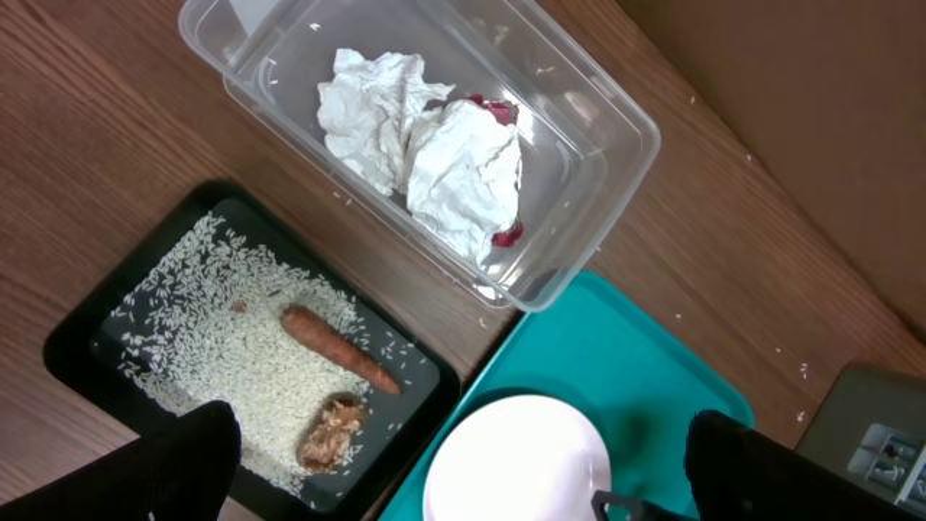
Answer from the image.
Query: Do we move right or left to line up with the black tray at x=84, y=348?
Result: Left
Query: Operator check: the bare teal tray at x=586, y=353 left or right of TCP?
Result: Right
Query: What's the along-axis gap between the gripper tips and the bare teal tray at x=586, y=353? Roughly is fine.
Result: 0.31 metres
Query: In the left-right direction, how far is the carrot stick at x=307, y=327 from the fingers? Roughly is fine.
Result: Left: 0.13 metres
